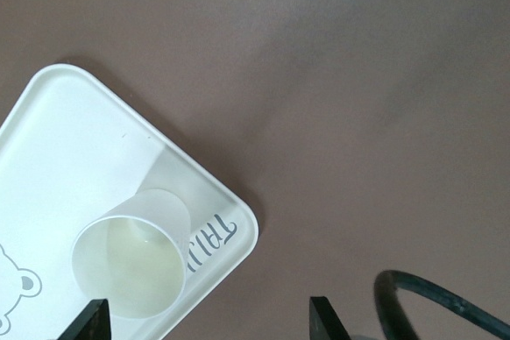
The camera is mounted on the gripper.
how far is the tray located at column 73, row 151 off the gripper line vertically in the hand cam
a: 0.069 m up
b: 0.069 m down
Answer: a
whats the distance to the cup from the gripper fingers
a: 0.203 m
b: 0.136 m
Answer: b
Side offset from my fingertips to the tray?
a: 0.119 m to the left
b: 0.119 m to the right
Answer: a
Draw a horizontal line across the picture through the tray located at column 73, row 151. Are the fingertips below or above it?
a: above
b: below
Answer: b
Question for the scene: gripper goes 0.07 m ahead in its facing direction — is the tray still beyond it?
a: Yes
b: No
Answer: a
